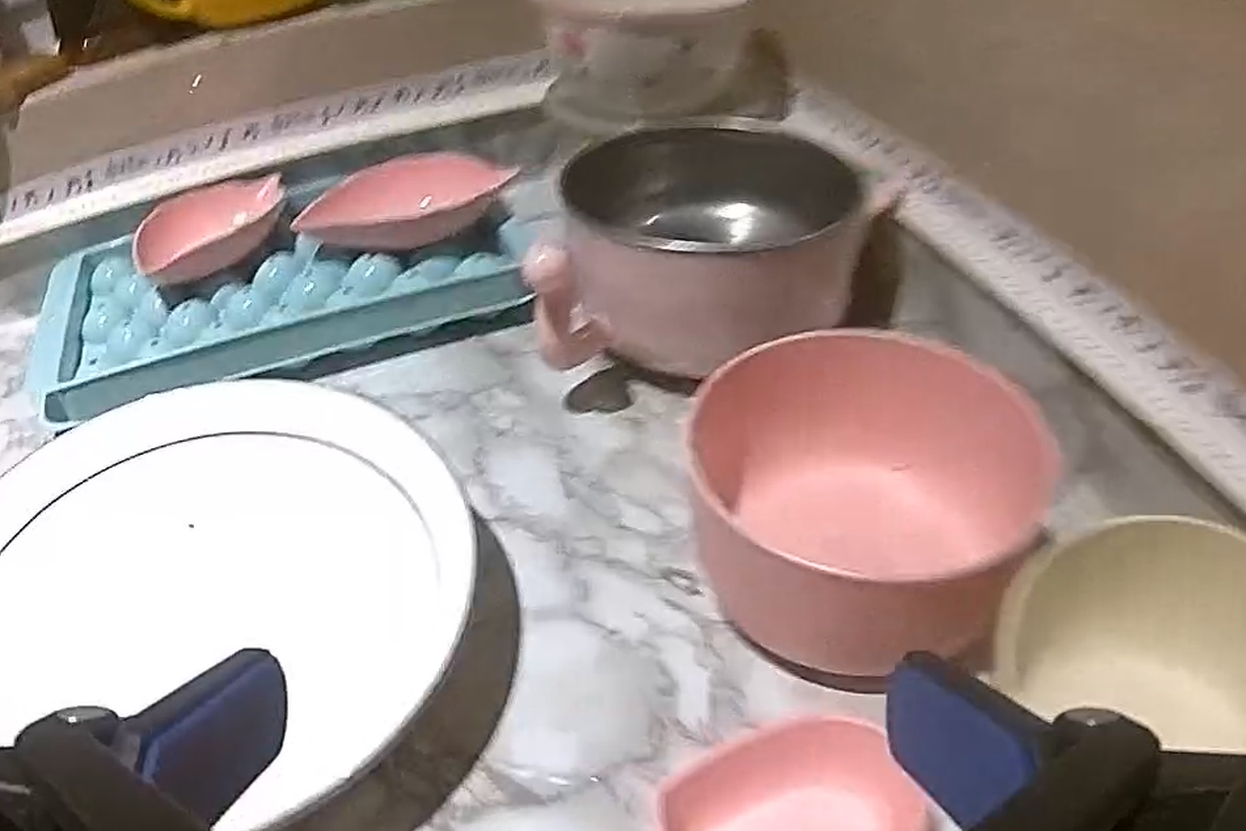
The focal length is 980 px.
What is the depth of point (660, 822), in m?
0.226
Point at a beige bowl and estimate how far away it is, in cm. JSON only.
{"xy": [1175, 624], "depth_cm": 25.0}
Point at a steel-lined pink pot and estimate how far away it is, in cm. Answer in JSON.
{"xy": [731, 251], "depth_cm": 33.7}
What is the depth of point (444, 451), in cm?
37.3
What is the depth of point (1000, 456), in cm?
29.3
